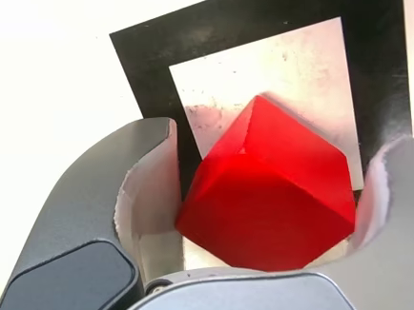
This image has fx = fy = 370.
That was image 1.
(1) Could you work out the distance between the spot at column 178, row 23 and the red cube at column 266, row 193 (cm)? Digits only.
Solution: 6.9
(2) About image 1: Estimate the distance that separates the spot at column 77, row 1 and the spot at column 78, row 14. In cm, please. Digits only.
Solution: 0.5
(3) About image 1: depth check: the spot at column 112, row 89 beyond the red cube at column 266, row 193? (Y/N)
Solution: Y
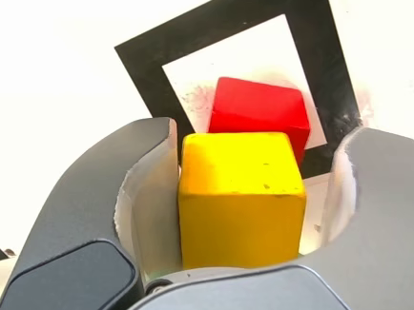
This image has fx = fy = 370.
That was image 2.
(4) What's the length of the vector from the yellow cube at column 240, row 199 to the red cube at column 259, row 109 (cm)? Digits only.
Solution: 5.9
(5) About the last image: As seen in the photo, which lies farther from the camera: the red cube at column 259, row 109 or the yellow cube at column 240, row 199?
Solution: red cube
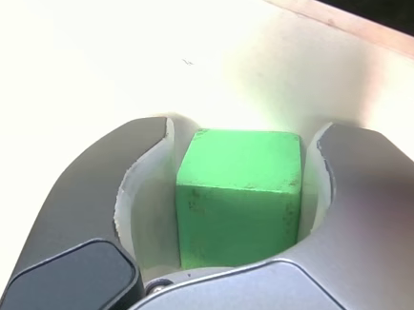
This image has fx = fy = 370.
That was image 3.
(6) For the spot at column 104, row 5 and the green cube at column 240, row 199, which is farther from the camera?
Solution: spot at column 104, row 5
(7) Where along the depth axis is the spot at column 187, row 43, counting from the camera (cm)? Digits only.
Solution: 13.6
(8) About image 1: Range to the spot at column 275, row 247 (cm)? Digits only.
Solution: 12.0
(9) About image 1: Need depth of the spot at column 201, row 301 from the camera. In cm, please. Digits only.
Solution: 5.7
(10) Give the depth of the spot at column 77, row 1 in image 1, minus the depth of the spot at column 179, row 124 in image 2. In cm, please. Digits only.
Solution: -6.7
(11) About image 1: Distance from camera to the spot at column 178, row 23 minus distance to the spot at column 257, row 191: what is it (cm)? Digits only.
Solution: 2.3
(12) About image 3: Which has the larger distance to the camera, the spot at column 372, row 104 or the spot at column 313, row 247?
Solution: spot at column 372, row 104
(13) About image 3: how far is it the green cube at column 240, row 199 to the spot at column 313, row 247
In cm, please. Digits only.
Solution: 4.9
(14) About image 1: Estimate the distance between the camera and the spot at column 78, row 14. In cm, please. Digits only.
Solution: 13.6
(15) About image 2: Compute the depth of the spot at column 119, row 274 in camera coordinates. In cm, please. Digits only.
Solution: 6.6
